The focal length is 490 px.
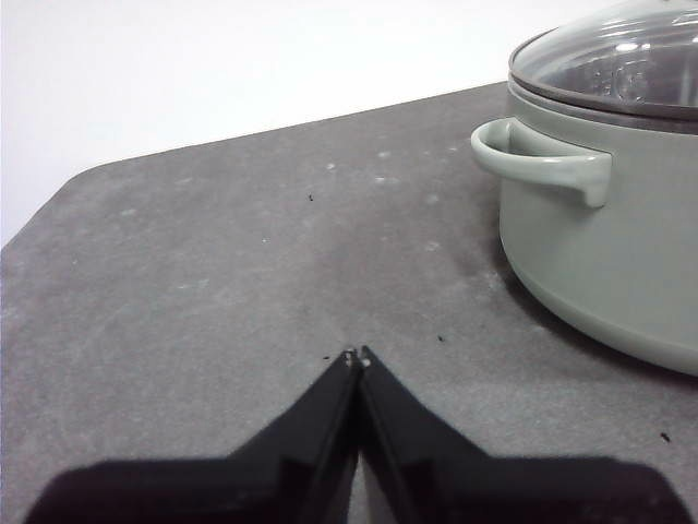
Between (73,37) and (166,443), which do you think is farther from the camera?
(73,37)

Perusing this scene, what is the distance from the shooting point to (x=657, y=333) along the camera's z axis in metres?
0.23

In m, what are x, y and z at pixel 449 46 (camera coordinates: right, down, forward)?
(0.137, -0.321, 0.739)

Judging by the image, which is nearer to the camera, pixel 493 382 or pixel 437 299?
pixel 493 382

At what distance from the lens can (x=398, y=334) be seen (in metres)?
0.32

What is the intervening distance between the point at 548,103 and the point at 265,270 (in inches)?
10.11

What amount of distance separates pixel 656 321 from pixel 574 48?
19.8 centimetres

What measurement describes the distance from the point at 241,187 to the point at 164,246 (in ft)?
0.43

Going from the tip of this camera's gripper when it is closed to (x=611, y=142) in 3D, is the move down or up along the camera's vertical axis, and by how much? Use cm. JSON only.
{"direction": "up", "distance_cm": 7.6}

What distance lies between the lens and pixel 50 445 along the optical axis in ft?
0.94

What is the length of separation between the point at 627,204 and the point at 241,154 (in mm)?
558

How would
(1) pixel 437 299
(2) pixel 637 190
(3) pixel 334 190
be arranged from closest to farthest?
1. (2) pixel 637 190
2. (1) pixel 437 299
3. (3) pixel 334 190

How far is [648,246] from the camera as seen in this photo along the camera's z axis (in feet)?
0.69

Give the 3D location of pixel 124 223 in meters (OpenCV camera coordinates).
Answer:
(-0.253, -0.043, 0.542)

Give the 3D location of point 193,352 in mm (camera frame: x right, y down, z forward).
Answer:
(-110, 60, 335)

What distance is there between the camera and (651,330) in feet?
0.75

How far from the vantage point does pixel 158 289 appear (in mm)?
411

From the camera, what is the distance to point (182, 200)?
0.57m

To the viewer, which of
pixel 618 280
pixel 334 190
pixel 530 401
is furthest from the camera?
pixel 334 190

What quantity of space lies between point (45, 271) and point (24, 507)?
0.925 feet

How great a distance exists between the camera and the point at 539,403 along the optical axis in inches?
10.04

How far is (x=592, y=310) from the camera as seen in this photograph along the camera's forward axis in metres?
0.25

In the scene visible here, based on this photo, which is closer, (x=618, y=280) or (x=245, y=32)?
(x=618, y=280)

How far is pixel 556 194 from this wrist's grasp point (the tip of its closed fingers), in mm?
151

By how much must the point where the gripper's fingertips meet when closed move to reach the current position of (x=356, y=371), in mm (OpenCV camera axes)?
(0, -2, -21)

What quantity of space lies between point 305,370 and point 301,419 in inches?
8.52

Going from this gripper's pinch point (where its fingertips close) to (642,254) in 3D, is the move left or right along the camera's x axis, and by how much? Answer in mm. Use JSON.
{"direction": "right", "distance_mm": 123}
